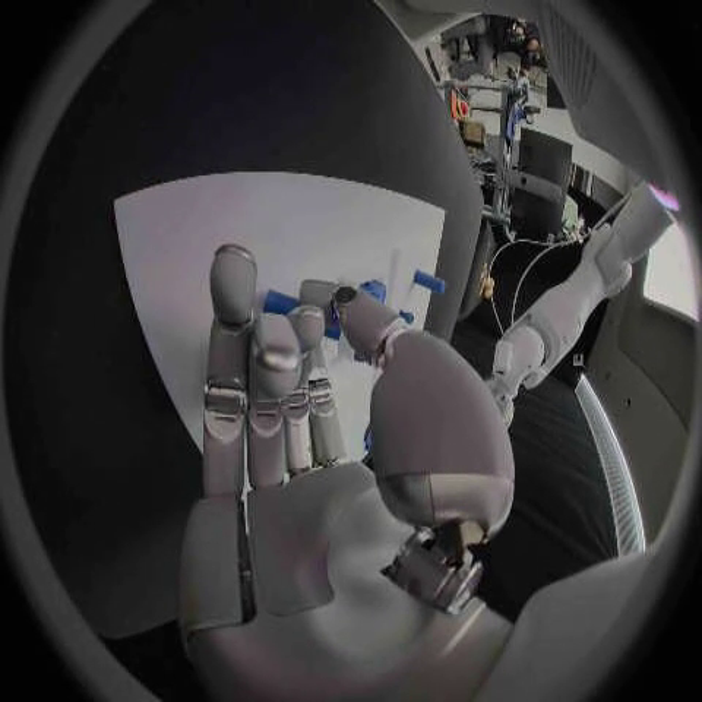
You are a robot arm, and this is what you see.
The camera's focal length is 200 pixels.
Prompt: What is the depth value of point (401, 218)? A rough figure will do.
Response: ~20 centimetres

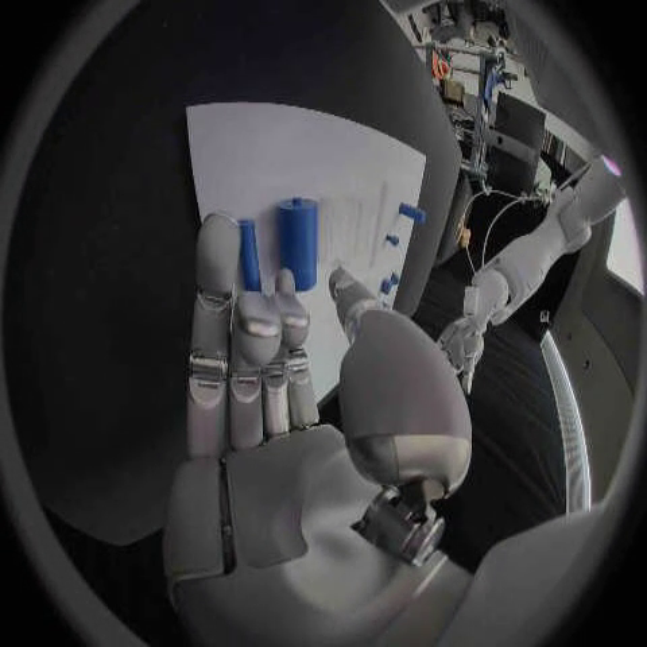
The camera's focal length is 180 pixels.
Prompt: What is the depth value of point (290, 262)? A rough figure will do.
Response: ~14 centimetres

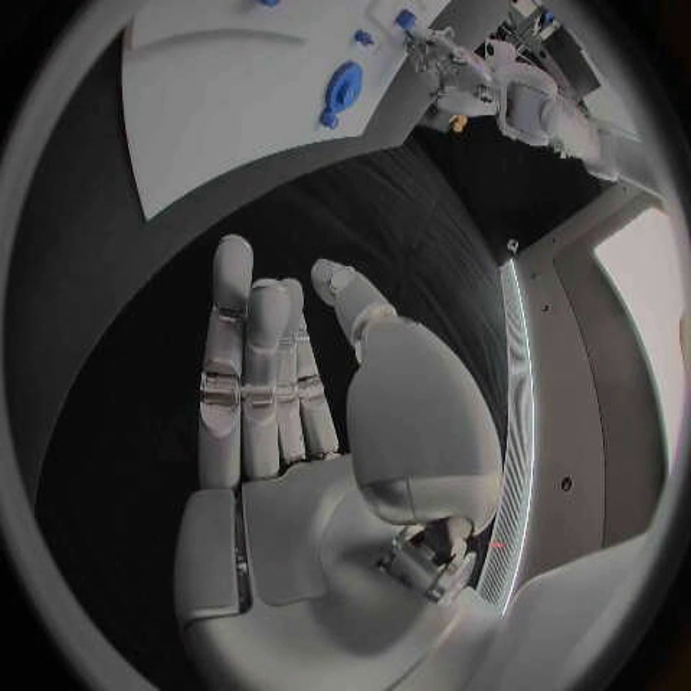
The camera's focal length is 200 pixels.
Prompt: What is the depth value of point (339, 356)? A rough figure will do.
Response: ~62 centimetres

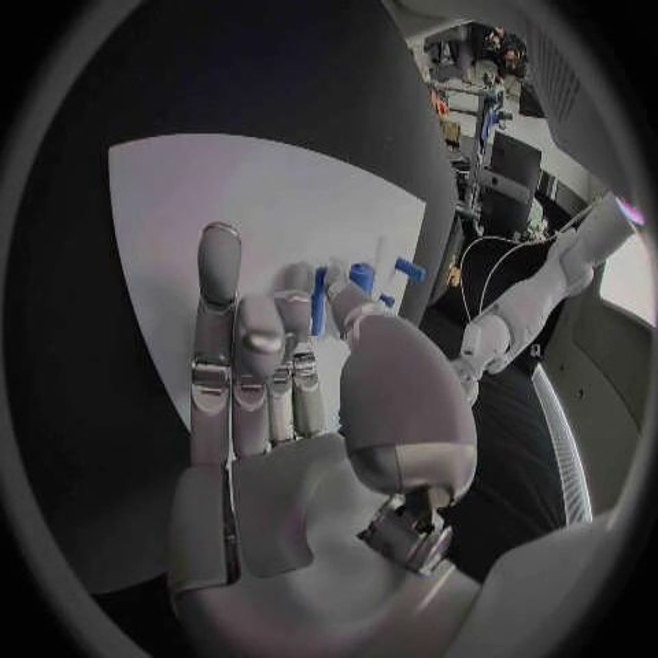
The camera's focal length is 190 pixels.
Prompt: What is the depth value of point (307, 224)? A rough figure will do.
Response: ~13 centimetres

